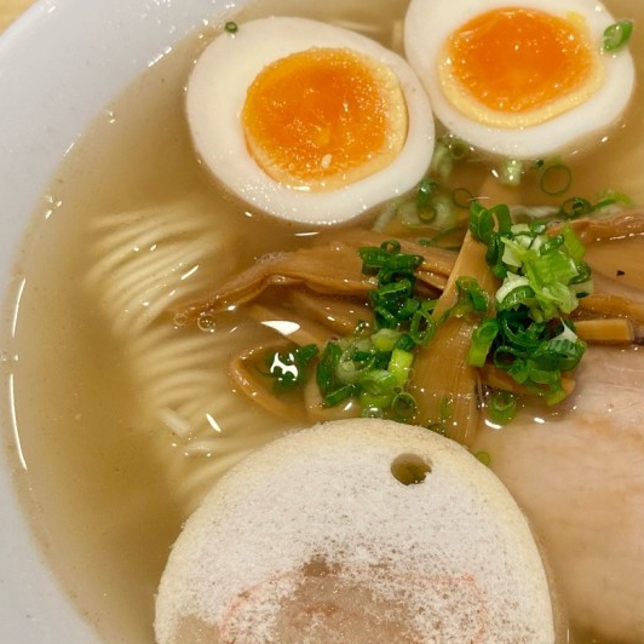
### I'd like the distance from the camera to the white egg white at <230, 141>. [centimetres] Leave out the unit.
31.6

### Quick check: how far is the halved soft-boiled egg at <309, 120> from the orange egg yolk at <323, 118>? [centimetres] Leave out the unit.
0.3

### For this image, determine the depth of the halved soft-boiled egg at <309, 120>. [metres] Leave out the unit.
0.313

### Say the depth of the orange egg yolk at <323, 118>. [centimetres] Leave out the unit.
31.3

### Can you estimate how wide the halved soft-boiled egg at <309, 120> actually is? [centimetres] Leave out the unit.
4.1

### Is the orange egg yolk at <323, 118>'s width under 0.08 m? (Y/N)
Y

